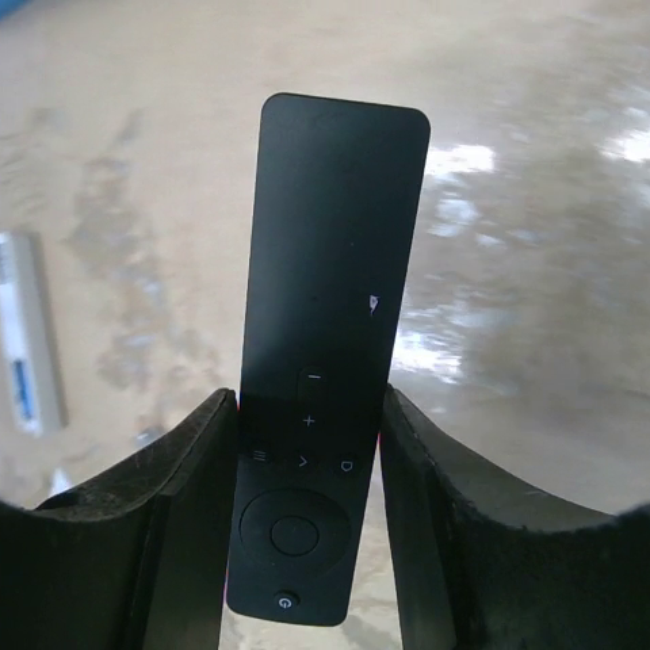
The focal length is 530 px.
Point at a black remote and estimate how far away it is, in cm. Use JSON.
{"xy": [339, 163], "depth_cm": 11.9}
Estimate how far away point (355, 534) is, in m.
0.151
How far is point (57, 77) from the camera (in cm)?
31.8
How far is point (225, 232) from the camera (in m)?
0.258
